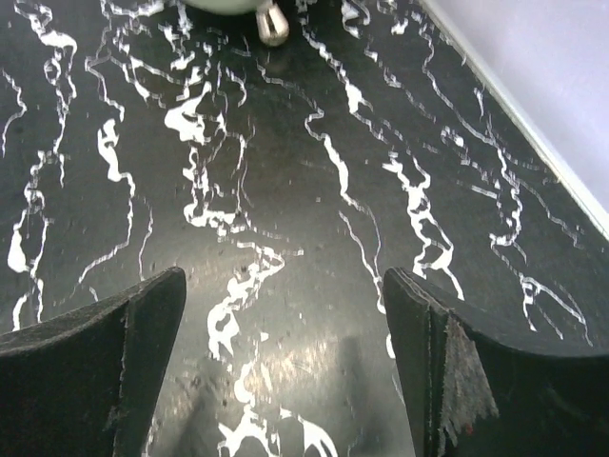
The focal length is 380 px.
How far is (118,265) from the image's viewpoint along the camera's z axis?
20.9cm

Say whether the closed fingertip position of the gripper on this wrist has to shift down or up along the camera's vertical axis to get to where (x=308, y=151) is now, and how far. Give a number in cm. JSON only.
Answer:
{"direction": "up", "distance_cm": 7.2}

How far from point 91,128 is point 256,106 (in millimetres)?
114

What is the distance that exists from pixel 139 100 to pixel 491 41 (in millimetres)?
312

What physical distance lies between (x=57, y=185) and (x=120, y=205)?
0.044 meters

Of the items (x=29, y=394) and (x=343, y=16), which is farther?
(x=343, y=16)

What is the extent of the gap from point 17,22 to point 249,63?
0.633 ft

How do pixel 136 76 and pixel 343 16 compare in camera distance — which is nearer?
pixel 136 76

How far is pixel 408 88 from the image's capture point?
0.295m

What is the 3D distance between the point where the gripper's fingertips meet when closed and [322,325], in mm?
64

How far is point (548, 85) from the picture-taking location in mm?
300

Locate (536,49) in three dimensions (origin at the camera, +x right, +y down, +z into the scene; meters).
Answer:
(0.189, -0.150, 0.303)

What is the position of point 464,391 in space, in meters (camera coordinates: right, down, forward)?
(0.035, 0.035, 0.081)

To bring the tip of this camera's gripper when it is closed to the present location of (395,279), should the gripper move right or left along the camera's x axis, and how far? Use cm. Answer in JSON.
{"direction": "right", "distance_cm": 4.1}

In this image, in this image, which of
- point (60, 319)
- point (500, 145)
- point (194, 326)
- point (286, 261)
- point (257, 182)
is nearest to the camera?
point (60, 319)

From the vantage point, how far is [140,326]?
10.6 centimetres

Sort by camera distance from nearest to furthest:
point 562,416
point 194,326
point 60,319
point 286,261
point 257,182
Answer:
1. point 562,416
2. point 60,319
3. point 194,326
4. point 286,261
5. point 257,182

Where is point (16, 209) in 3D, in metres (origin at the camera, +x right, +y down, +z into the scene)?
(-0.173, -0.013, 0.222)

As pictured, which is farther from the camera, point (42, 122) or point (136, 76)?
point (136, 76)

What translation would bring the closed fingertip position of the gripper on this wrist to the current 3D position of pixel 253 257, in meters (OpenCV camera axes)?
(-0.022, -0.002, 0.068)

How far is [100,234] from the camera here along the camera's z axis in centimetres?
21.8

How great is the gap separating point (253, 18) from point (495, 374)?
0.339 meters

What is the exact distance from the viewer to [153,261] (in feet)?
0.696

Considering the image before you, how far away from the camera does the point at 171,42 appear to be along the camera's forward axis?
0.302 m

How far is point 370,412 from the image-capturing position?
182mm

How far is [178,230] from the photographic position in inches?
8.75

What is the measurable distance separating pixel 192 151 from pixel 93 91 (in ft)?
0.312
